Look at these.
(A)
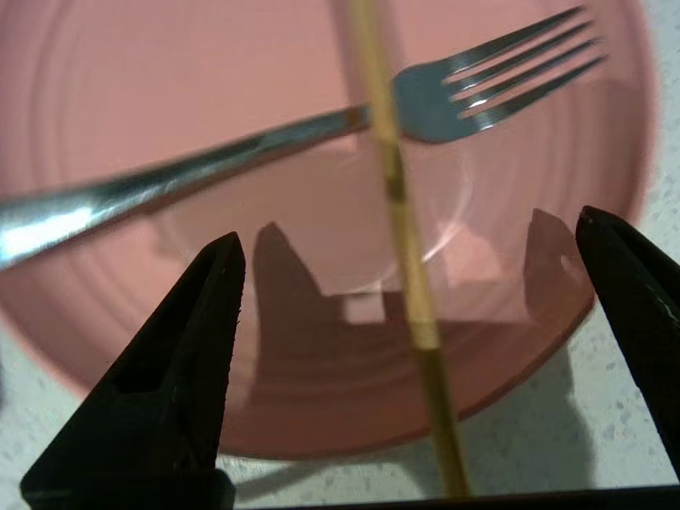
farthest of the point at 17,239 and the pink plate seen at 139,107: The pink plate seen at 139,107
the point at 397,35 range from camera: 6.0 inches
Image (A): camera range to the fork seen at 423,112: 5.8 inches
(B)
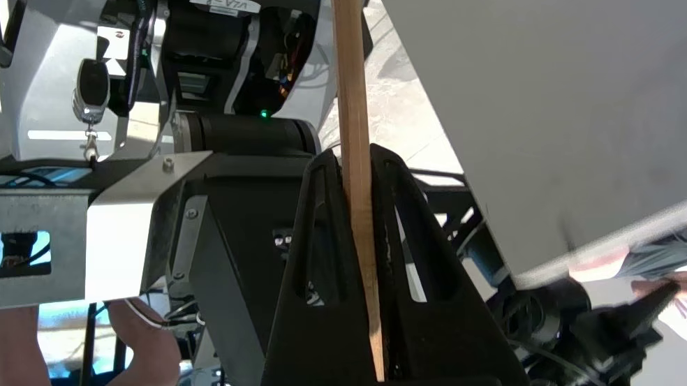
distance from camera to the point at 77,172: 14.7 inches
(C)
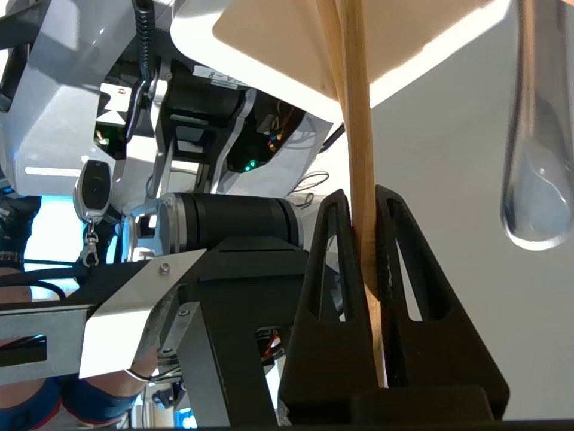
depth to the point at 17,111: 24.6 inches
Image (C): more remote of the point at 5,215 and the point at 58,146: The point at 5,215
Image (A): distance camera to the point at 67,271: 5.5 inches
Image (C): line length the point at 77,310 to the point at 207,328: 4.4 inches
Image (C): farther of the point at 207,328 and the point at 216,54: The point at 207,328
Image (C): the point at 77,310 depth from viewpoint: 13.8 inches
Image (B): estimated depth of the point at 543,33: 6.1 inches
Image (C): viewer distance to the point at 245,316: 16.0 inches
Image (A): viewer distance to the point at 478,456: 5.4 inches
